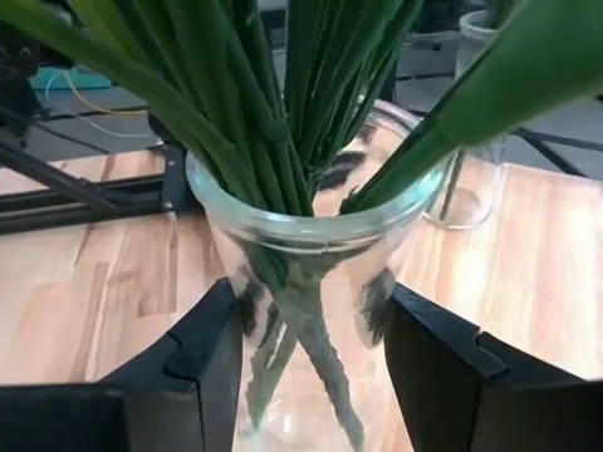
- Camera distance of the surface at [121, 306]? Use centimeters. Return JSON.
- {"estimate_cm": 45.2}
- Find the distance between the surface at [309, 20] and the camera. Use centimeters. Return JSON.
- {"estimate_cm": 6.1}
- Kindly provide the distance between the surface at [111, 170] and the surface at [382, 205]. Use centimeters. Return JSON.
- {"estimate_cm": 68.0}
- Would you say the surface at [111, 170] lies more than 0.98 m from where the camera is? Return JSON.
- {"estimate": false}
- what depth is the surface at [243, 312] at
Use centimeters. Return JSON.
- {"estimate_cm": 8.7}
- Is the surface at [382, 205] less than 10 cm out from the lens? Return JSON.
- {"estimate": true}
